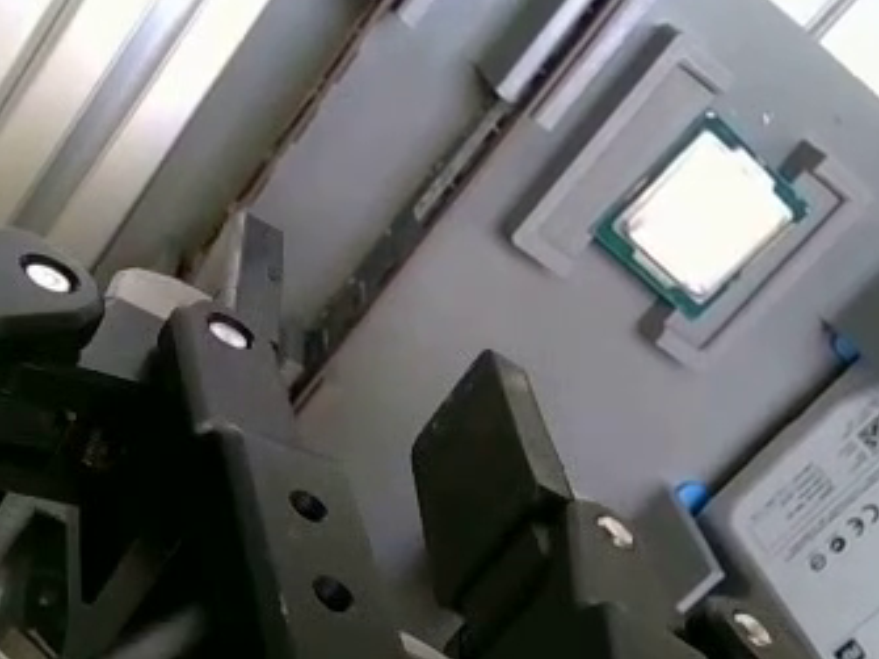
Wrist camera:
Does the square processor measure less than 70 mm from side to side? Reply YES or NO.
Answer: YES.
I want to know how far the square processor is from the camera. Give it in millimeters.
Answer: Its depth is about 237 mm.
